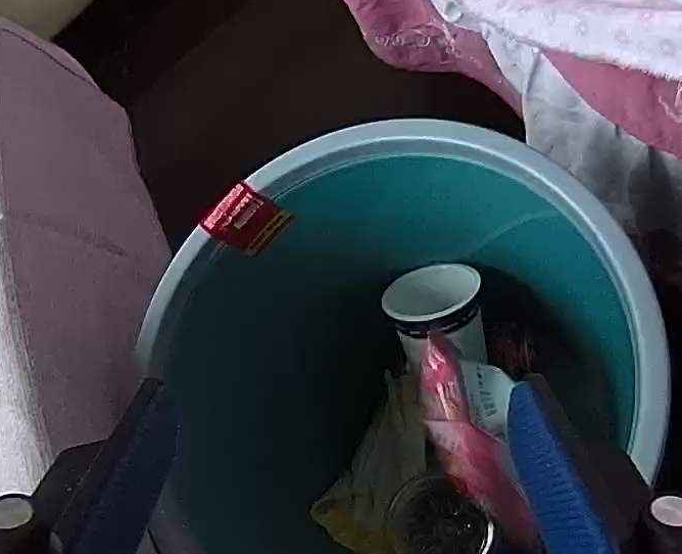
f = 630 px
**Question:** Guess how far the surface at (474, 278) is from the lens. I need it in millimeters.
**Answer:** roughly 363 millimeters

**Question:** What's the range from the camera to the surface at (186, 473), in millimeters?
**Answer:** roughly 284 millimeters

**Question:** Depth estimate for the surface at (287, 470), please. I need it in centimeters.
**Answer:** roughly 36.6 centimeters

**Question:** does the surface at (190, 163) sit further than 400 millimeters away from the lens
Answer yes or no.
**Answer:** yes

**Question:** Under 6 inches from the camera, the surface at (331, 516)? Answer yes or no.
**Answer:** no

